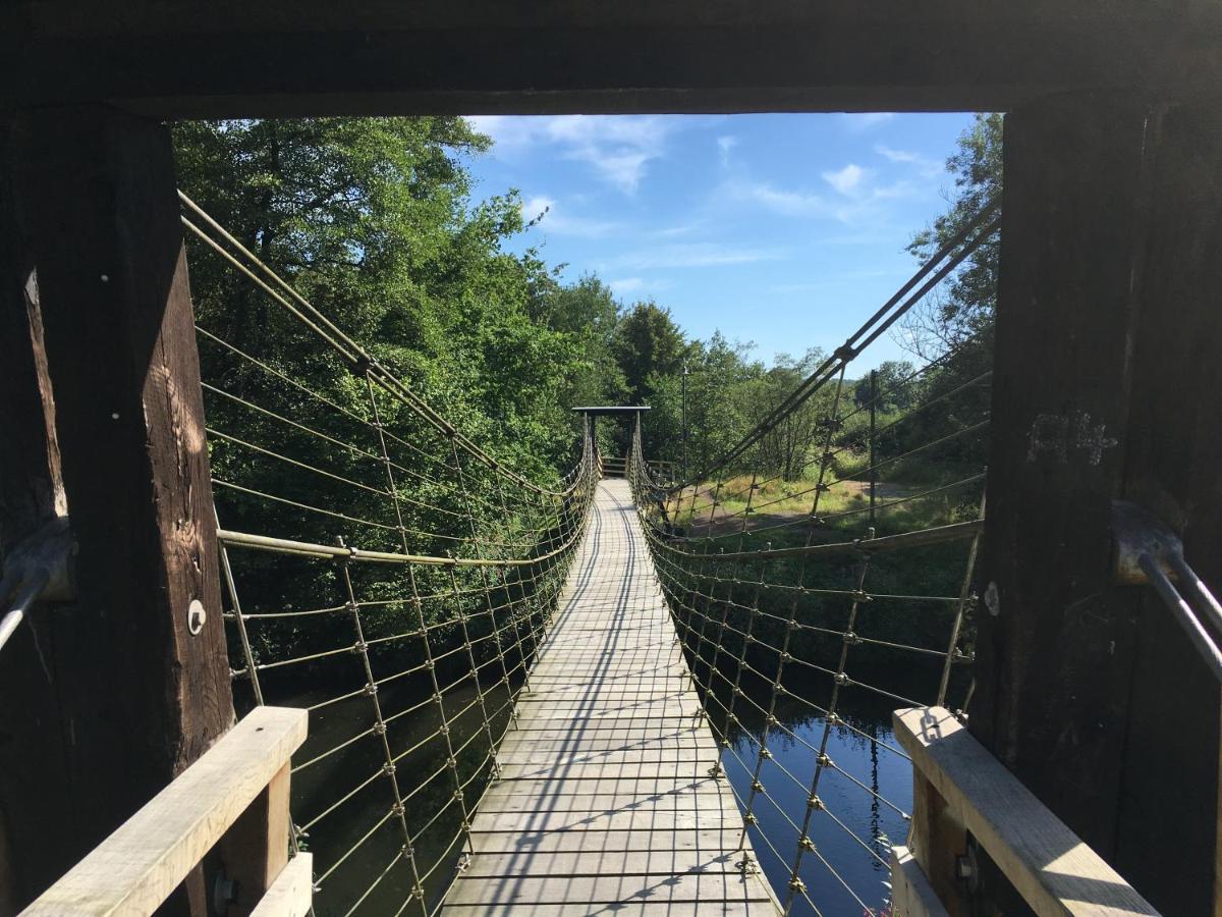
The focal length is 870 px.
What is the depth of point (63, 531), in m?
1.570
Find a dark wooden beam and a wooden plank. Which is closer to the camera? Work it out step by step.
Dark wooden beam: pixel (128, 463), depth ≈ 155.7 cm
Wooden plank: pixel (607, 887), depth ≈ 316.2 cm
Depths: 155.7 < 316.2
Closer to the camera: dark wooden beam
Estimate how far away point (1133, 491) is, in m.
1.501
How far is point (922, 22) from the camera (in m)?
1.475
